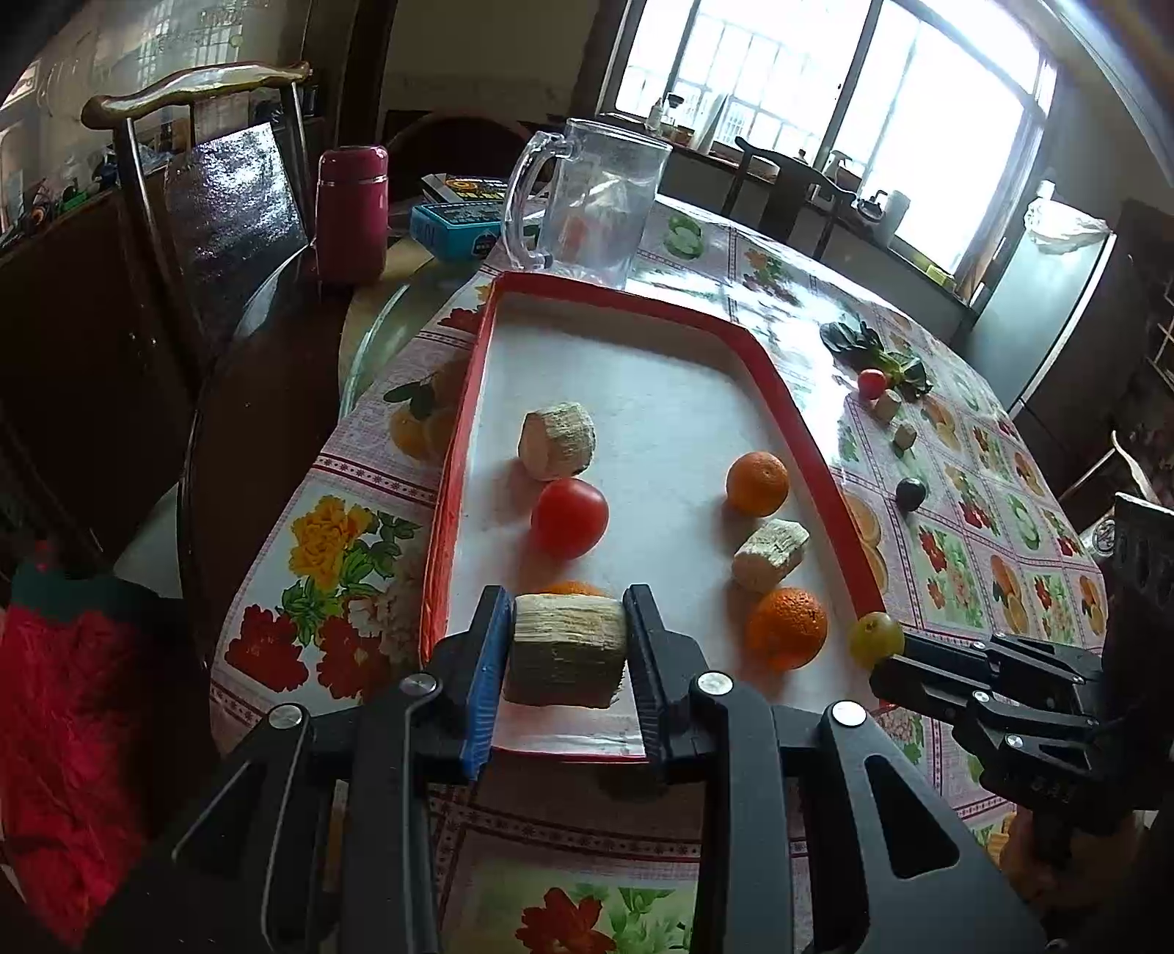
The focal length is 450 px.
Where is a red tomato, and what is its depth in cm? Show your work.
Location: (569, 521)
Edge pixels: (551, 555), (586, 483)
Span in the image = √((586 − 551)² + (555 − 483)²) = 80 px
Real span ≈ 3.3 cm
Depth = focal length × real span ÷ span in the image = 450 × 3.3 ÷ 80 = 18.6 cm
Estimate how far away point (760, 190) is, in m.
1.219
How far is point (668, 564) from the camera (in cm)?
20.3
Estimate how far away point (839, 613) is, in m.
0.198
